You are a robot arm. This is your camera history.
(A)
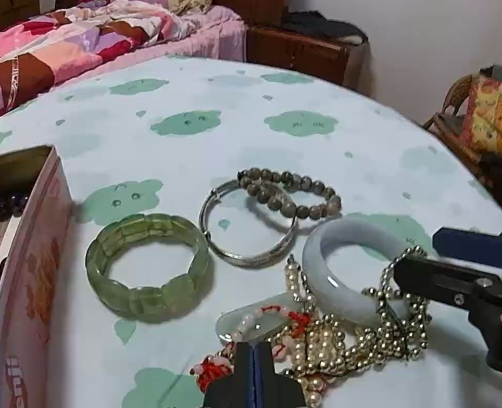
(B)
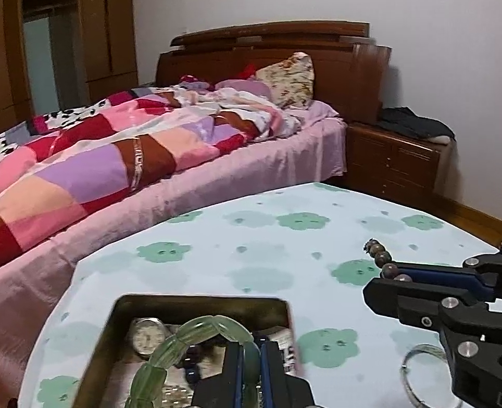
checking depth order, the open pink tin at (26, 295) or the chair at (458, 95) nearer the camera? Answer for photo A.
The open pink tin.
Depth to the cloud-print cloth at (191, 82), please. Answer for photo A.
365mm.
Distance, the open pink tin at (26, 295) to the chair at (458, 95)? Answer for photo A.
1338mm.
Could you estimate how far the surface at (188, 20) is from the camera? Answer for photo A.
1307mm.
